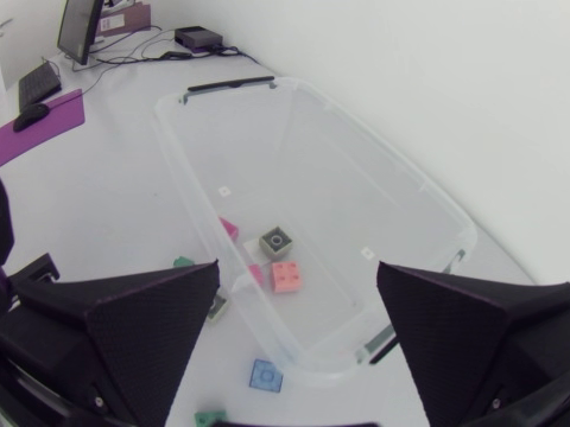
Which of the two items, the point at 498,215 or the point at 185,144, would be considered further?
the point at 498,215

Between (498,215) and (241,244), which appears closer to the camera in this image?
(241,244)

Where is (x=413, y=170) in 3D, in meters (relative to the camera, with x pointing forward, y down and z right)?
(0.231, -0.040, 0.120)

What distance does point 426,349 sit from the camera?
0.065m

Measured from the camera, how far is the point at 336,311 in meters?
0.312

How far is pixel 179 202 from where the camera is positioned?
38.1 cm

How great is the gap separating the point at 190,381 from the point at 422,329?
258 mm

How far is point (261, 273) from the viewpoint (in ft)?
1.075

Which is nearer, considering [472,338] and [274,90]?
[472,338]

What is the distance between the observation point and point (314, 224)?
1.290ft

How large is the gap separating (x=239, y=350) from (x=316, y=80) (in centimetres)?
65.5

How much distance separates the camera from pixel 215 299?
10.99 inches

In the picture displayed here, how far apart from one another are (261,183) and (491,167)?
16.97 inches

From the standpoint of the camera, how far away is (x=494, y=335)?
0.039m

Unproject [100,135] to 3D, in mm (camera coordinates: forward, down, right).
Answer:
(451, -155, -389)

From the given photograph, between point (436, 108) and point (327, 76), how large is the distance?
0.301m

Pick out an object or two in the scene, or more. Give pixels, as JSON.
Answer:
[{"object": "clear container", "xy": [431, 203]}]

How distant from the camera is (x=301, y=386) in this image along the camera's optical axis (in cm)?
24.8
